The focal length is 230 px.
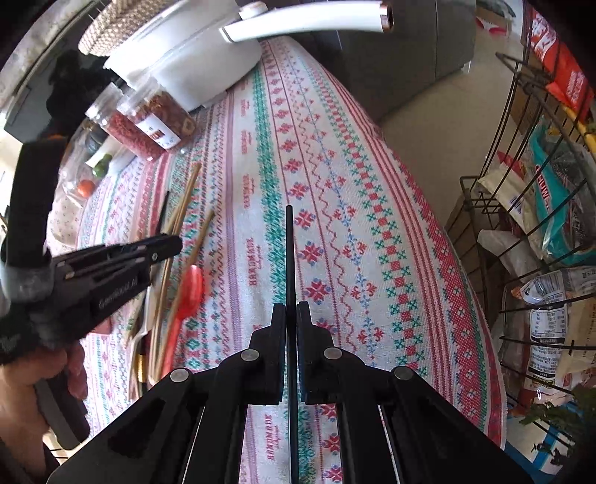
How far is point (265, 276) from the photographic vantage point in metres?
0.174

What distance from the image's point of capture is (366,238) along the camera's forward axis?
0.155 metres

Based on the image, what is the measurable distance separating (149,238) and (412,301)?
0.210 meters

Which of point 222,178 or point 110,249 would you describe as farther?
point 222,178

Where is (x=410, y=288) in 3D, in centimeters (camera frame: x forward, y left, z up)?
(13.3, -7.7, -2.4)

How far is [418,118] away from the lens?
49.7cm

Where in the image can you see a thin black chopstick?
[289,253]

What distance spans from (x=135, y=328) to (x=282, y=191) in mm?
215

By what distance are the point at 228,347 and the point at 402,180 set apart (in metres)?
0.191

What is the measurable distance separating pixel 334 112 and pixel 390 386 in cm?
23.7

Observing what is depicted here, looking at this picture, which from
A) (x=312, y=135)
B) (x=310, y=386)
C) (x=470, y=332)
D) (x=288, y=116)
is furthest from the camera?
(x=288, y=116)

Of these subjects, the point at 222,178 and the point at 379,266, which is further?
the point at 222,178

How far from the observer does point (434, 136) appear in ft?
1.543

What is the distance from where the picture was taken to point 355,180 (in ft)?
0.569

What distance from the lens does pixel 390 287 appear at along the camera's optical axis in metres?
0.138

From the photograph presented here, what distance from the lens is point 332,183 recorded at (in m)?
0.180

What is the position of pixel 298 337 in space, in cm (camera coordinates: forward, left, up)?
(9.1, -0.3, -3.6)

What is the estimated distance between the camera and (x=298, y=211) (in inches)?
7.17

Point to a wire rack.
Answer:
(528, 208)
